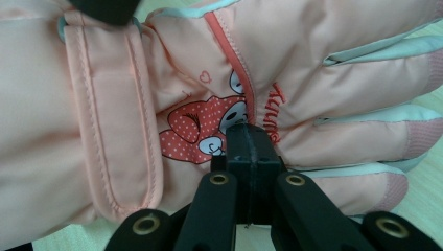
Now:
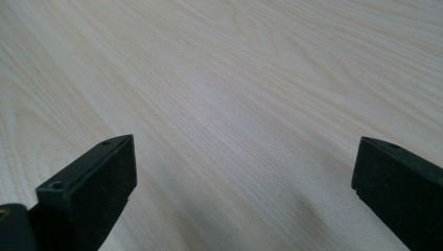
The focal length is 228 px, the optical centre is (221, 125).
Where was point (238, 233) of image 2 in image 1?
out of view
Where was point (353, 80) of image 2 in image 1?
out of view
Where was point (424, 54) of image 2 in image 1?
out of view
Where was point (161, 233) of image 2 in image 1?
out of view
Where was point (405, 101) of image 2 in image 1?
out of view
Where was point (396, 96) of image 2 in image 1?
out of view
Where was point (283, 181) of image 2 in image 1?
out of view
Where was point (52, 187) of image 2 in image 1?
on the gripper
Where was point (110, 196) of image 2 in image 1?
on the gripper
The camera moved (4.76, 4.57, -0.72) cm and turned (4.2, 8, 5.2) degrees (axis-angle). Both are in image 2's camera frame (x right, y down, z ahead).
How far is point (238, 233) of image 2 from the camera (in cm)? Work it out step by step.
In image 1: out of view, so can't triangulate
Depth by eye ≈ 11.1 cm
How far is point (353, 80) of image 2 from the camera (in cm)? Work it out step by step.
In image 1: out of view, so can't triangulate
Depth by eye ≈ 16.2 cm
